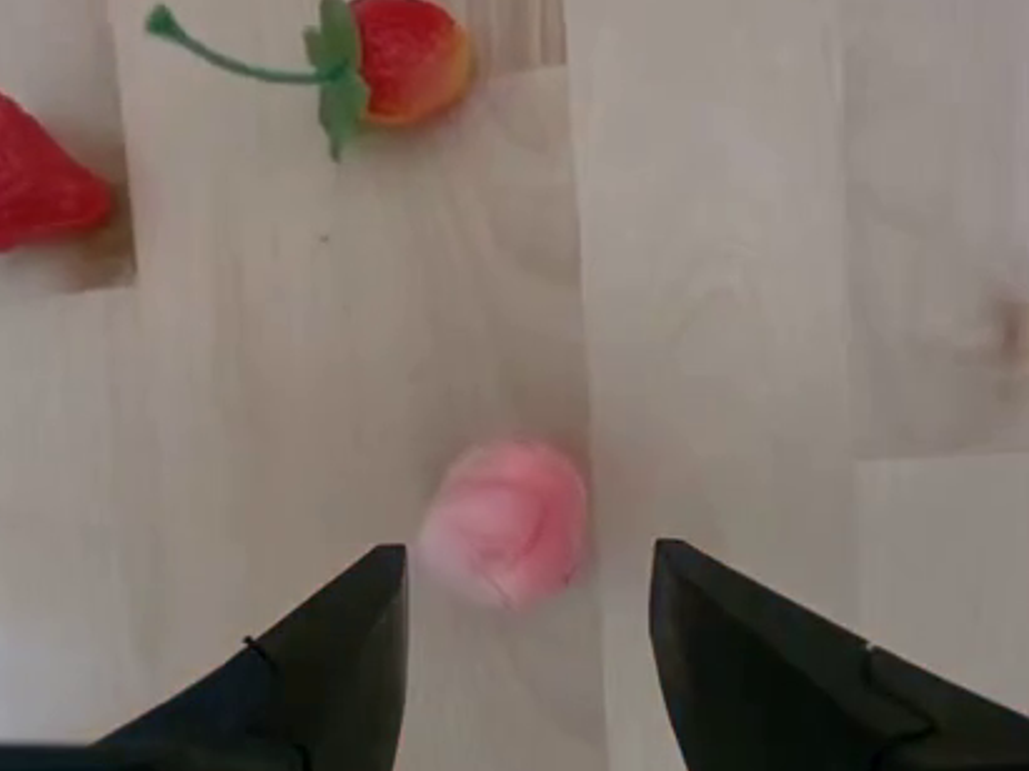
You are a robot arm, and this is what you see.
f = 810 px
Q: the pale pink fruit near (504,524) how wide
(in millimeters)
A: The pale pink fruit near (504,524): about 30 millimeters.
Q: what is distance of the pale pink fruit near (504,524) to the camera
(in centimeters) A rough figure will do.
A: Around 14 centimeters.
